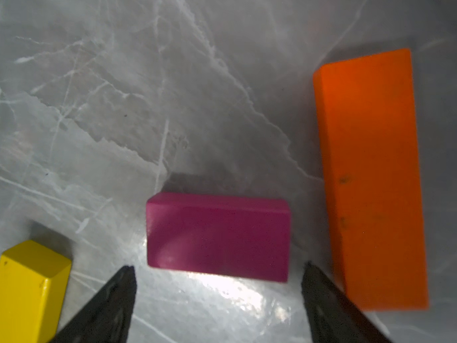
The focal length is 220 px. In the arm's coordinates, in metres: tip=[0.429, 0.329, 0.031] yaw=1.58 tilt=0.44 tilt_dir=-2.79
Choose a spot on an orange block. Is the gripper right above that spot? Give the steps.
Orange block: at (371, 178)
Spot straight below the gripper: (210, 279)
Error right in the image ≈ 0.060 m
Error up in the image ≈ 0.042 m
Image right, in the arm's axes = (cos(yaw), sin(yaw)) = (cos(1.58), sin(1.58)) = (-0.009, 1.000)
Image up, in the arm's axes = (-sin(yaw), cos(yaw)) = (-1.000, -0.009)
Move = error right × image right + error up × image up = 0.060 × (-0.009, 1.000) + 0.042 × (-1.000, -0.009) = (-0.043, 0.060) m
Goal = tip + move = (0.429, 0.329) + (-0.043, 0.060) = (0.386, 0.389) m
Length of the move = √((-0.043)² + 0.060²) = 0.074 m
Lined up (within 0.02 m)? 0.074 ≥ 0.02, so no
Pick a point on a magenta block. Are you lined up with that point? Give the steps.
Magenta block: at (217, 236)
Spot straight below the gripper: (210, 279)
Error right in the image ≈ 0.003 m
Error up in the image ≈ 0.018 m
Image right, in the arm's axes = (cos(yaw), sin(yaw)) = (cos(1.58), sin(1.58)) = (-0.009, 1.000)
Image up, in the arm's axes = (-sin(yaw), cos(yaw)) = (-1.000, -0.009)
Move = error right × image right + error up × image up = 0.003 × (-0.009, 1.000) + 0.018 × (-1.000, -0.009) = (-0.018, 0.003) m
Goal = tip + move = (0.429, 0.329) + (-0.018, 0.003) = (0.411, 0.332) m
Length of the move = √((-0.018)² + 0.003²) = 0.018 m
Lined up (within 0.02 m)? 0.018 < 0.02, so yes
